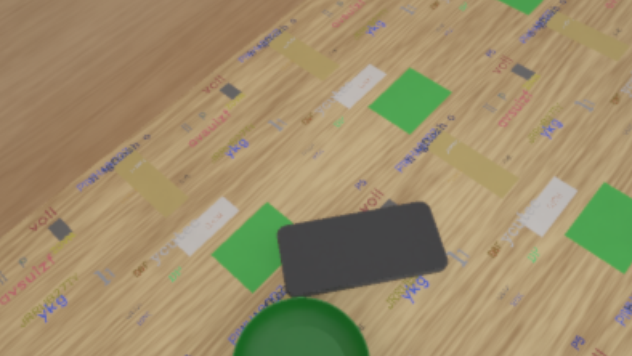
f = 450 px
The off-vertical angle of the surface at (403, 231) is 90°.
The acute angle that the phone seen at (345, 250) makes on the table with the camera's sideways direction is 11°.
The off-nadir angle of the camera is 32°.
